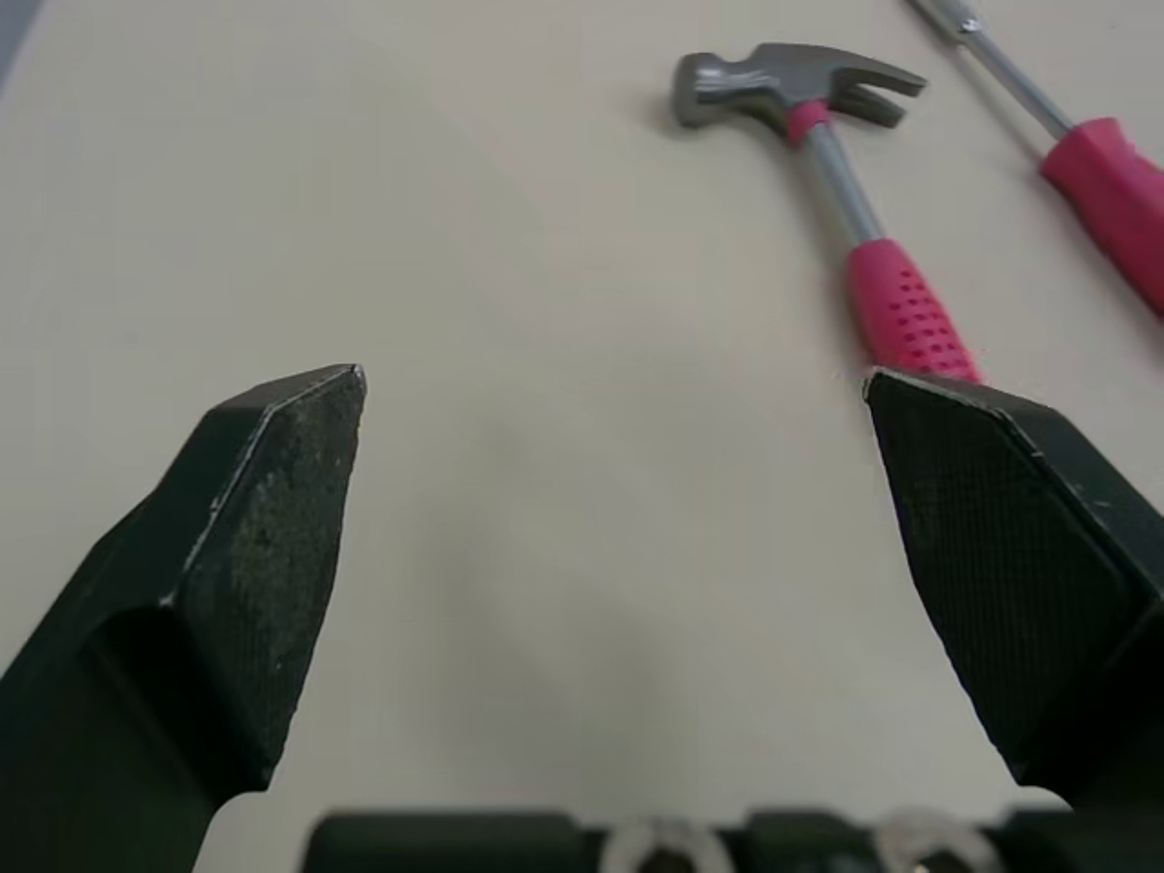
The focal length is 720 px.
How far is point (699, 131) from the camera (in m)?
0.219
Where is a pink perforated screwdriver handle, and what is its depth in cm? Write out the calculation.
Location: (906, 328)
Opposite edges: (865, 342), (939, 302)
Size in the image = √((939 - 865)² + (342 - 302)²) = 84 px
Physical size ≈ 2.0 cm
Depth = focal length · physical size / size in the image = 720 · 2.0 / 84 = 17.1 cm
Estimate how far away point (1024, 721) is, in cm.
6.5
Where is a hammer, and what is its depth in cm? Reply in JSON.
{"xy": [786, 86], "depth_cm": 22.1}
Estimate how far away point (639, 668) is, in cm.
12.2
